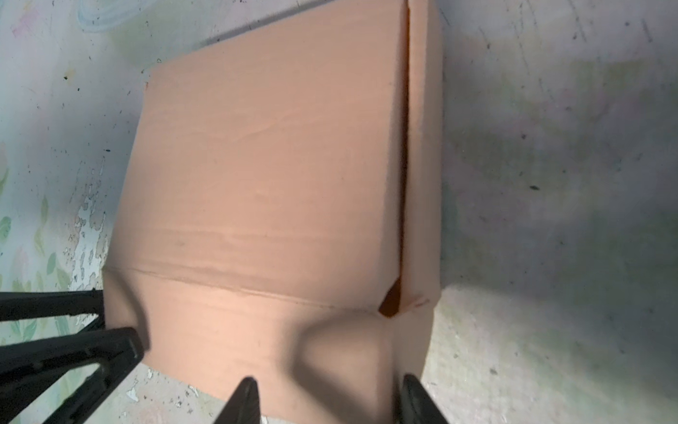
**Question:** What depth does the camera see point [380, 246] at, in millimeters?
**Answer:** 94 millimeters.

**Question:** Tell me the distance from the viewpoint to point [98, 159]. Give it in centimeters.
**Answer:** 28.0 centimeters.

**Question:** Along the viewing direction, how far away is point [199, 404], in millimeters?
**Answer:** 219 millimeters.

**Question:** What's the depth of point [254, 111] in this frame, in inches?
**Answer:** 5.1 inches.

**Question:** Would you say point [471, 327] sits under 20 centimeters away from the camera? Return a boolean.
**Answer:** True

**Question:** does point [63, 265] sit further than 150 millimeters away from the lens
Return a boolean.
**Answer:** True

